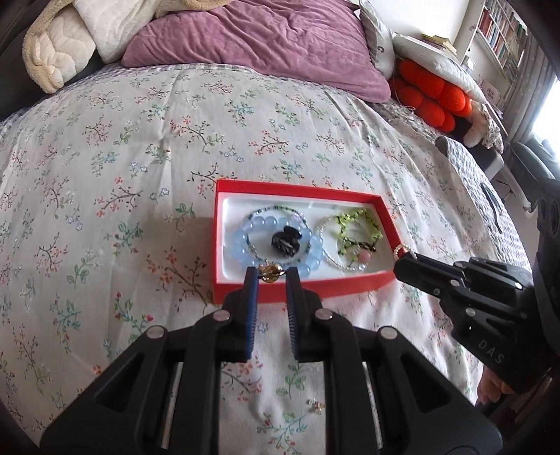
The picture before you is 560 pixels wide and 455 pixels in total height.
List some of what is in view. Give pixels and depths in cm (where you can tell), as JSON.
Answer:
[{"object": "pale blue bead bracelet", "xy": [308, 245]}, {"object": "floral bedspread", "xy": [140, 147], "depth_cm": 23.8}, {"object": "pink bead", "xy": [365, 258], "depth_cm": 18.9}, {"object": "red box", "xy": [341, 287], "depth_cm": 17.3}, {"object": "yellow-green beaded bracelet", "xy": [357, 228]}, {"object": "small gold ornament", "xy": [270, 272], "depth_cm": 12.9}]

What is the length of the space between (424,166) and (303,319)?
1.579 ft

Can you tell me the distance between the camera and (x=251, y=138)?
28.8cm

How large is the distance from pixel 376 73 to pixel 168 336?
0.811m

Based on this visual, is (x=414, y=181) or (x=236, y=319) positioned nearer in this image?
(x=236, y=319)

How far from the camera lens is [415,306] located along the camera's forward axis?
0.205 metres

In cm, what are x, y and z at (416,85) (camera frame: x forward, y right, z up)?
(57.5, 57.3, 53.2)

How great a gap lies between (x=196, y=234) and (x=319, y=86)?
1.632 ft

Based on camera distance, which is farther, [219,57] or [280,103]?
[219,57]

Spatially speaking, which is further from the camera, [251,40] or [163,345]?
[251,40]

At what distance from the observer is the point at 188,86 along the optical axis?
0.294m

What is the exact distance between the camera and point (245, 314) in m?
0.080

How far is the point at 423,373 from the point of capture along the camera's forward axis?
42 millimetres

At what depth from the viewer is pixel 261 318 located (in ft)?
0.558

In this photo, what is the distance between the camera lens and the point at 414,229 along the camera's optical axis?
11.26 inches

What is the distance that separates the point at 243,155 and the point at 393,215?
0.769ft

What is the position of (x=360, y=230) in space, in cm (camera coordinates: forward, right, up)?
(21.0, 9.3, -1.1)

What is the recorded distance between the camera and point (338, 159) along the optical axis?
1.060 feet
